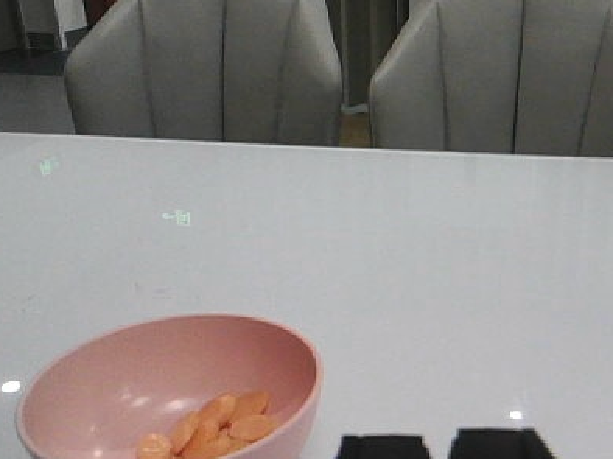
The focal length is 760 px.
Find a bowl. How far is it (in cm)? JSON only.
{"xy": [131, 383], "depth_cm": 39.6}
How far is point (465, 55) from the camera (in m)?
1.298
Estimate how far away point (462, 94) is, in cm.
130.8
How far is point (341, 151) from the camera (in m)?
0.900
